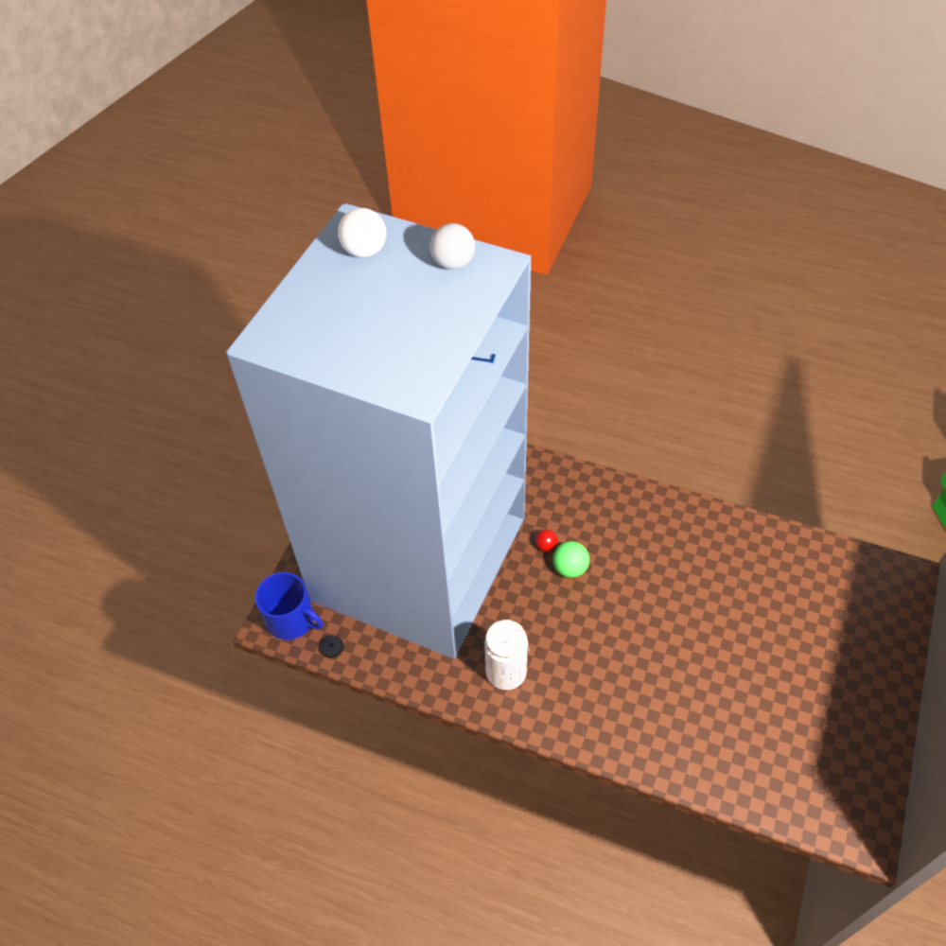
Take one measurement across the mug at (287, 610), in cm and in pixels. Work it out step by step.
True size: about 12.2 cm
Endpoints: (271, 575), (299, 636)
Apparent size = sqrt((299 - 271)^2 + (636 - 575)^2) = 67 px
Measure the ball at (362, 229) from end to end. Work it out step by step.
True size: about 6.5 cm
Endpoints: (351, 253), (372, 211)
Apparent size = sqrt((372 - 351)^2 + (253 - 211)^2) = 47 px
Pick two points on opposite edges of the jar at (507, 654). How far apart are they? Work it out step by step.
True size: about 6.8 cm
Endpoints: (485, 654), (526, 654)
Apparent size = 526 - 485 = 41 px
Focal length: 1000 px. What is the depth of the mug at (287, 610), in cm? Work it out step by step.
Depth = focal length * true size / apparent size = 1000 * 12.2 / 67 = 182.1 cm
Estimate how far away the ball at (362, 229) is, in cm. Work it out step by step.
Depth = focal length * true size / apparent size = 1000 * 6.5 / 47 = 138.3 cm
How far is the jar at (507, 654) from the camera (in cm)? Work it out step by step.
Depth = focal length * true size / apparent size = 1000 * 6.8 / 41 = 165.9 cm
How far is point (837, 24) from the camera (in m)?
3.381
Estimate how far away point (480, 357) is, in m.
1.484
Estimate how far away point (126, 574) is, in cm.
275.4
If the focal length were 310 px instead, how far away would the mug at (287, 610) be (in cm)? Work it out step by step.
Depth = focal length * true size / apparent size = 310 * 12.2 / 67 = 56.4 cm
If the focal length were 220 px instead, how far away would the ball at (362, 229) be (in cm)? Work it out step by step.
Depth = focal length * true size / apparent size = 220 * 6.5 / 47 = 30.4 cm
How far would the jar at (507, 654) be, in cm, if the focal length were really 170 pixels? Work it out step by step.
Depth = focal length * true size / apparent size = 170 * 6.8 / 41 = 28.2 cm
